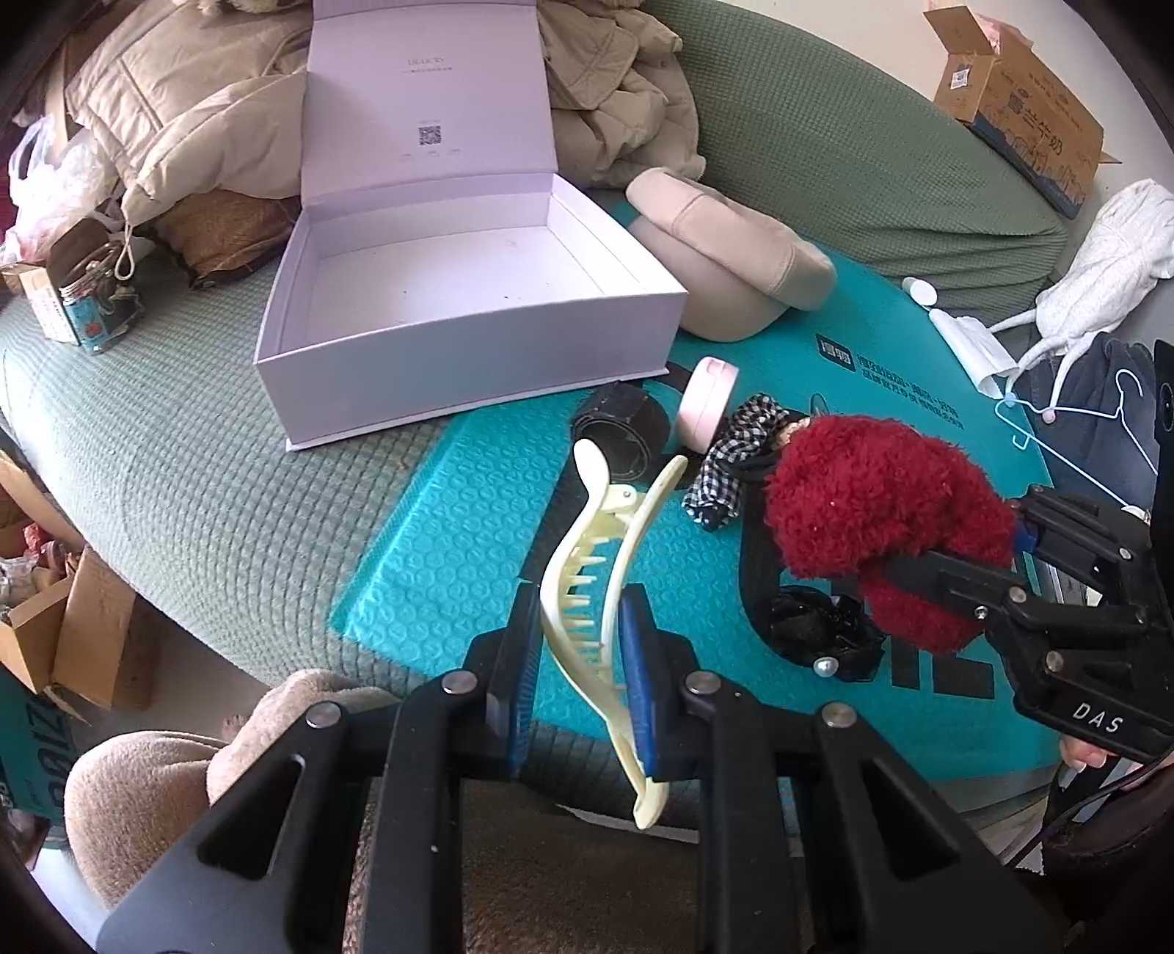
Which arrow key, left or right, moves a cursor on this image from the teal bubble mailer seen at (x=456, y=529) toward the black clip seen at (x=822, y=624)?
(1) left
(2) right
2
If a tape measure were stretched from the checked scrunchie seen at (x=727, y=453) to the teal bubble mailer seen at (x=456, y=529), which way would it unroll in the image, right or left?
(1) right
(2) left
2
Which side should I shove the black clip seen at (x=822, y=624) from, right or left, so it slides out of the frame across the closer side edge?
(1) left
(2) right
1
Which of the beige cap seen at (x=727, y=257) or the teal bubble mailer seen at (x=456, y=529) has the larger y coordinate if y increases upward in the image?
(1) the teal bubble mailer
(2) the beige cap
2
